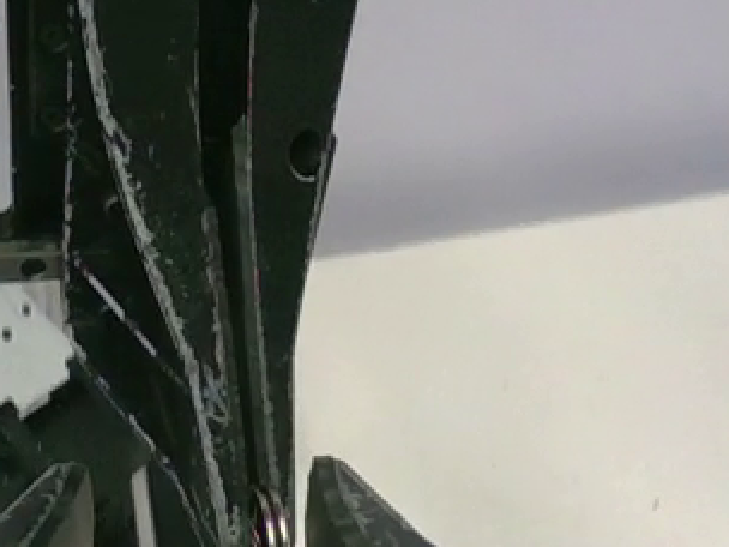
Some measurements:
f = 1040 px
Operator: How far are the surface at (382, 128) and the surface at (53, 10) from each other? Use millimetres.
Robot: 679
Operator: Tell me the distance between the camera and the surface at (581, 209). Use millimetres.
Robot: 974
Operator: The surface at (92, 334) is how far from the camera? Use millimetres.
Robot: 231
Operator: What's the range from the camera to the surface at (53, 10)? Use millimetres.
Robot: 196
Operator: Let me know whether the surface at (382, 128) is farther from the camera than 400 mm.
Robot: Yes
